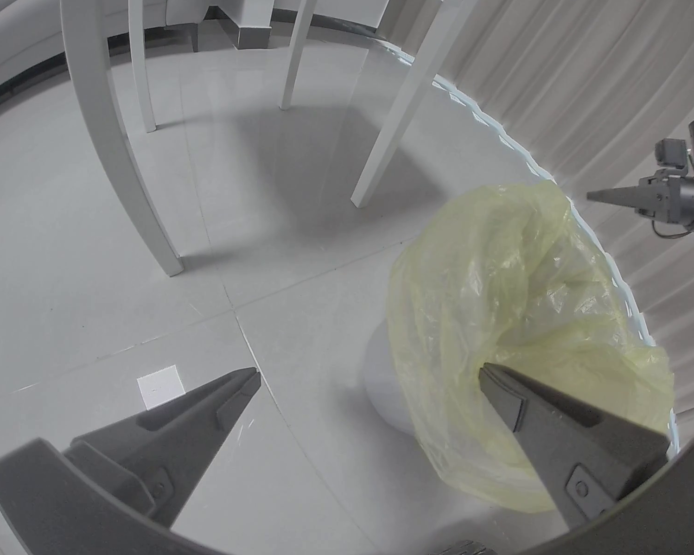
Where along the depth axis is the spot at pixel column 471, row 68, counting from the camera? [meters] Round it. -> Around 0.99 m.
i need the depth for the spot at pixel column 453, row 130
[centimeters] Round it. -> Depth: 82 cm.
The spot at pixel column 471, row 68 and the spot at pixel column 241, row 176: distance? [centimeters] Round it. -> Approximately 151 cm.
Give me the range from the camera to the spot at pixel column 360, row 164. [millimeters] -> Maybe 516 mm.
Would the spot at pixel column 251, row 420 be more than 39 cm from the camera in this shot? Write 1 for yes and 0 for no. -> 0
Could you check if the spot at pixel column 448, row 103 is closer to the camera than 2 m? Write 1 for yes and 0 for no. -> 1
